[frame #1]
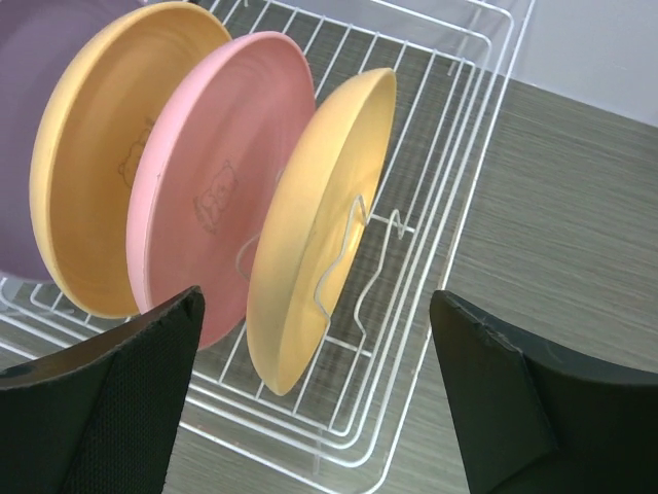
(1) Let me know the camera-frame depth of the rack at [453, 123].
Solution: about 0.395 m
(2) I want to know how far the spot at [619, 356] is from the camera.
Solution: about 0.338 m
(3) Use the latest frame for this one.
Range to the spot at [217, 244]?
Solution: about 0.267 m
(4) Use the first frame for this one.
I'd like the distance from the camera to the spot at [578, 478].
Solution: about 0.070 m
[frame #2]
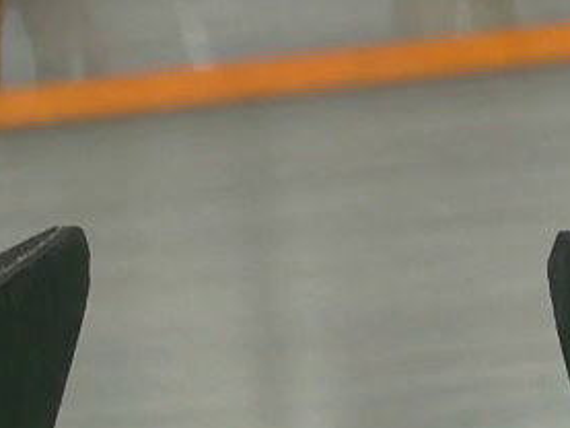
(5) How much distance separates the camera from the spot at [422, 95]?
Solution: about 0.455 m
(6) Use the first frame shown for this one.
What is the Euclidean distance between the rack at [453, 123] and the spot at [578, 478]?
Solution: about 0.371 m
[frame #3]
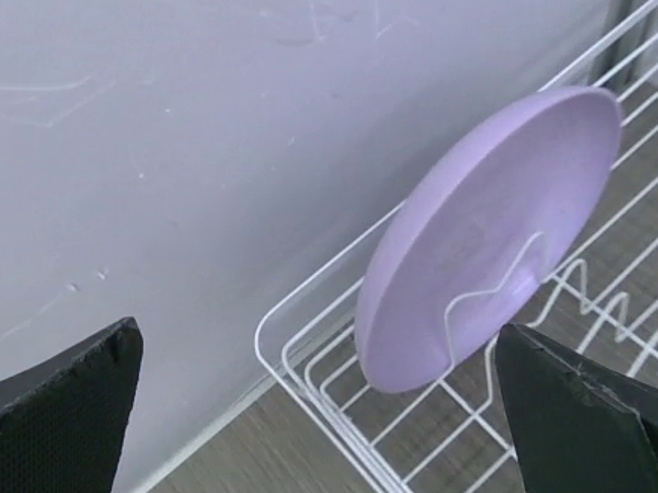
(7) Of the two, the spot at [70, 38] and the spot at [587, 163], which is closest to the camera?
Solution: the spot at [70, 38]
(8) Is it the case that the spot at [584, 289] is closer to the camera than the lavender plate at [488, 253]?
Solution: no
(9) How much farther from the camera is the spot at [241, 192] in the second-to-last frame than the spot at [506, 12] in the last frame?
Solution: 0.082 m
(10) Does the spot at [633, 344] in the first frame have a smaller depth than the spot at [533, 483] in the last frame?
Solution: no
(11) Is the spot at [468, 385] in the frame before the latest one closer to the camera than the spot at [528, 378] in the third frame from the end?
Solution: no
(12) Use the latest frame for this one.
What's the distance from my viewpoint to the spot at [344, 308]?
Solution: about 0.426 m
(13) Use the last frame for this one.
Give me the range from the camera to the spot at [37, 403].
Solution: about 0.095 m
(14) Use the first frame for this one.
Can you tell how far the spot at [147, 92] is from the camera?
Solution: about 0.234 m
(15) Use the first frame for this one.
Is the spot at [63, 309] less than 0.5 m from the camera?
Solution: yes
